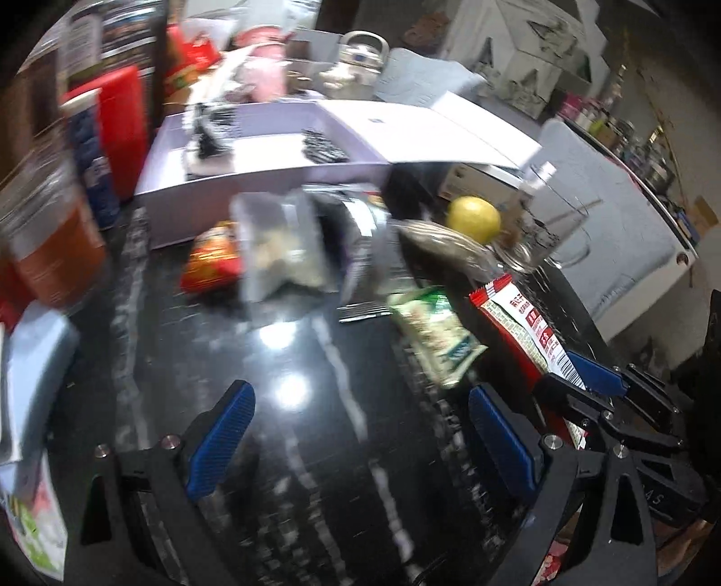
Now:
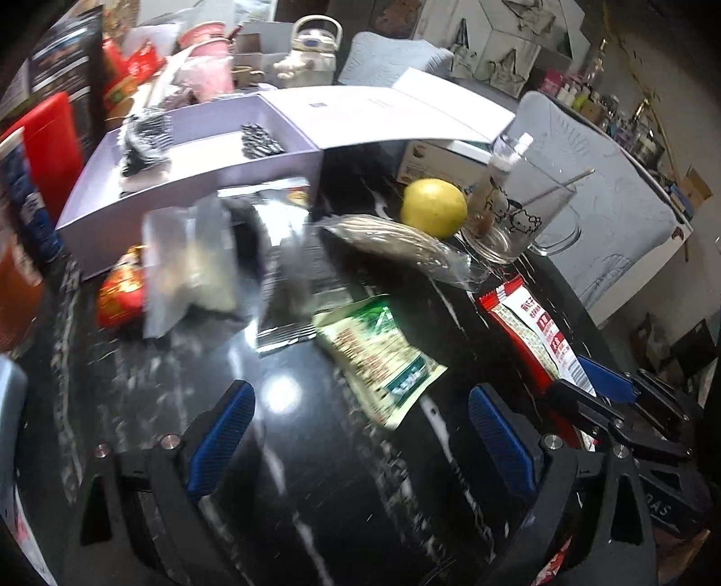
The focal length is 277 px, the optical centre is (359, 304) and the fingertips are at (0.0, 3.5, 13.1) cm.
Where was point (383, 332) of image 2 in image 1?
[441, 314]
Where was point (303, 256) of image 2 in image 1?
[385, 248]
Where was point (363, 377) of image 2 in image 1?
[428, 346]
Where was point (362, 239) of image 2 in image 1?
[425, 240]
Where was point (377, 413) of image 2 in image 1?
[438, 374]
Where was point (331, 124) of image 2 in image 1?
[392, 141]
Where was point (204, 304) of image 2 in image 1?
[297, 278]
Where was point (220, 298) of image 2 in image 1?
[310, 274]
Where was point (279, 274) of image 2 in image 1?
[369, 259]
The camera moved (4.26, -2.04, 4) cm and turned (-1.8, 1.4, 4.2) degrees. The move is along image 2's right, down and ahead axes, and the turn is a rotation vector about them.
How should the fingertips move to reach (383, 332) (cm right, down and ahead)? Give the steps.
Match in image 1: (441, 314)
Lens distortion: small
With the camera's turn undone = (441, 314) rotated by (1.8, -1.4, -4.2) degrees = (434, 300)
Shift in x = 434 - 383 = 51 px
Pixels from centre = 434 - 359 = 75 px
Depth = (focal length × move right - pixels from centre × move ahead) / shift = (277 × 4.26 - 75 × 4) / 51 = (1180.02 - 300) / 51 = 880.02 / 51 = 17.3 cm
Right of the camera = (x - centre x) × depth / focal length = (383 - 359) × 17.3 / 277 = 1.5 cm
Down from the camera = (y - centre y) × depth / focal length = (332 - 304) × 17.3 / 277 = 1.7 cm
From the fingertips = (right, down, depth) - fingertips = (1.5, 1.7, 17.3) - (0.0, 3.5, 13.1) = (1.5, -1.8, 4.2) cm
Between the fingers? no
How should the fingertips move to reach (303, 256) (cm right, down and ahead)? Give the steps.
Match in image 1: (385, 248)
Lens distortion: small
With the camera's turn undone = (385, 248) rotated by (1.8, -1.4, -4.2) degrees = (374, 237)
Shift in x = 374 - 303 = 71 px
Pixels from centre = 374 - 359 = 15 px
Depth = (focal length × move right - pixels from centre × move ahead) / shift = (277 × 4.26 - 15 × 4) / 71 = (1180.02 - 60) / 71 = 1120.02 / 71 = 15.8 cm
Right of the camera = (x - centre x) × depth / focal length = (303 - 359) × 15.8 / 277 = -3.2 cm
Down from the camera = (y - centre y) × depth / focal length = (256 - 304) × 15.8 / 277 = -2.7 cm
From the fingertips = (right, down, depth) - fingertips = (-3.2, -2.7, 15.8) - (0.0, 3.5, 13.1) = (-3.2, -6.2, 2.7) cm
Between the fingers? no
